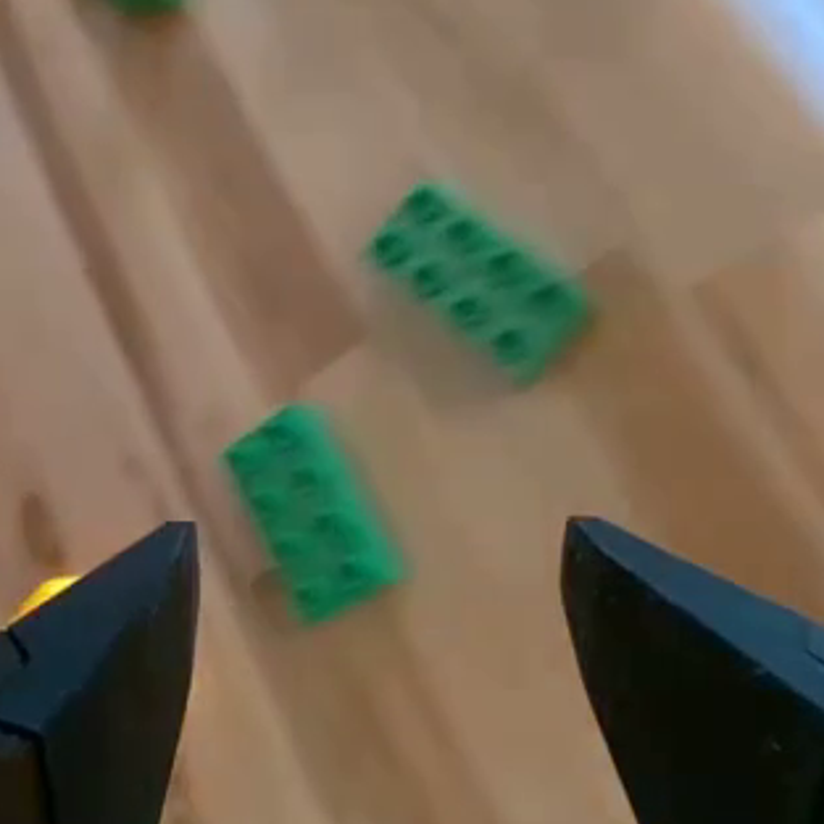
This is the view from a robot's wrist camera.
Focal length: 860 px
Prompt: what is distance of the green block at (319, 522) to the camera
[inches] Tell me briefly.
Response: About 10.2 inches from the camera.

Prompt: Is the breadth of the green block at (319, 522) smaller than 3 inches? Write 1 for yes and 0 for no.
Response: 1

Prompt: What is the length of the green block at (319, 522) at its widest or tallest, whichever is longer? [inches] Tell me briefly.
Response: Looks like 2.4 inches.

